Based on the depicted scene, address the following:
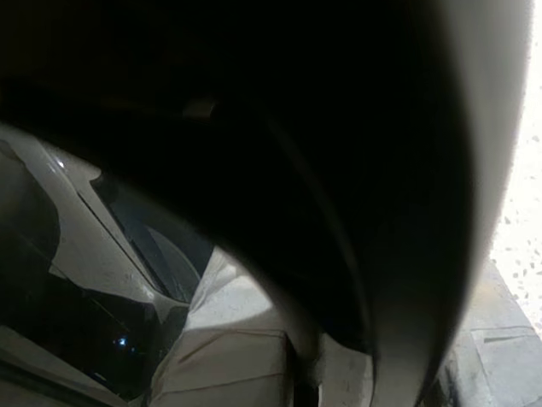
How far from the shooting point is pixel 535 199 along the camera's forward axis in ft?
0.802

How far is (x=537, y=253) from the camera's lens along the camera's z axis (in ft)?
0.769

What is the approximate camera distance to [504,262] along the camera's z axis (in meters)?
0.235

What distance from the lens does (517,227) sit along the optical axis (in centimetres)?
24.0
